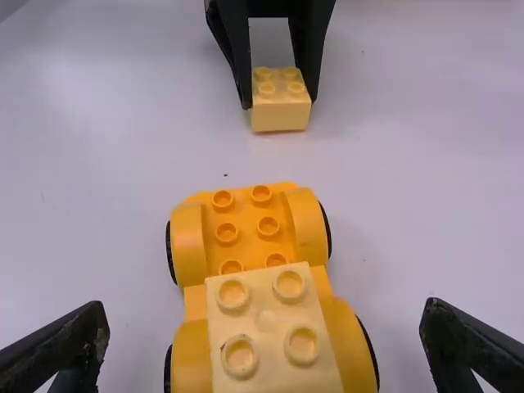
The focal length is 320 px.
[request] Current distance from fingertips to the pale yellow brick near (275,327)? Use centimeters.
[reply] 1.0 cm
